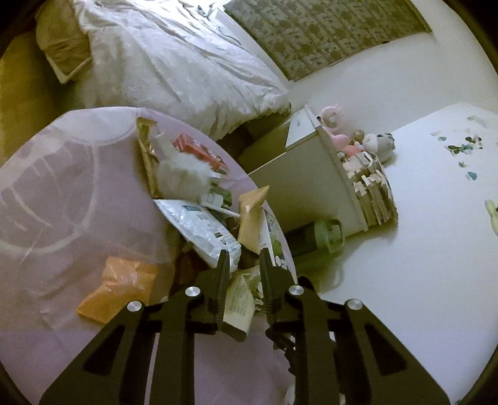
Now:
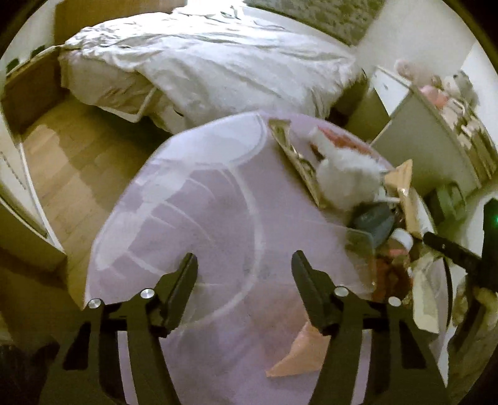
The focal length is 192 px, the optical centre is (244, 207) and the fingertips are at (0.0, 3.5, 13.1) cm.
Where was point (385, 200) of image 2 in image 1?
[219, 209]
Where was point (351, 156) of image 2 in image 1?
[188, 160]
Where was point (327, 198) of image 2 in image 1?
[160, 191]
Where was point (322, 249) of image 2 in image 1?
[142, 225]
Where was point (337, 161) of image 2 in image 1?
[172, 161]
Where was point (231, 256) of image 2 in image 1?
[70, 208]
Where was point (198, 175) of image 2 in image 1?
[69, 145]
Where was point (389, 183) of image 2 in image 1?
[240, 200]
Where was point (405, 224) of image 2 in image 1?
[237, 233]
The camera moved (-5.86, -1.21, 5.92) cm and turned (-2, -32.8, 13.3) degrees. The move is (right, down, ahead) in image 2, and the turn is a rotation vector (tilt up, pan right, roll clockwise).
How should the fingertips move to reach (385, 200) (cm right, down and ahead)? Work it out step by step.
Match in image 1: (219, 209)
Lens distortion: too large to triangulate
Estimated depth ≈ 18.5 cm
Right of the camera ≈ 16.9 cm
Down from the camera ≈ -0.9 cm
From the fingertips = (right, down, depth) - fingertips = (16.9, -0.9, 18.5) - (0.0, 3.5, 13.1) = (16.9, -4.4, 5.4) cm
Would closing now pinch that exact spot? no
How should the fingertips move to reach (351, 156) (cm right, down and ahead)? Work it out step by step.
Match in image 1: (188, 160)
Lens distortion: too large to triangulate
Estimated depth ≈ 16.3 cm
Right of the camera ≈ 10.5 cm
Down from the camera ≈ -5.0 cm
From the fingertips = (right, down, depth) - fingertips = (10.5, -5.0, 16.3) - (0.0, 3.5, 13.1) = (10.5, -8.5, 3.2) cm
Would closing now pinch that exact spot? no
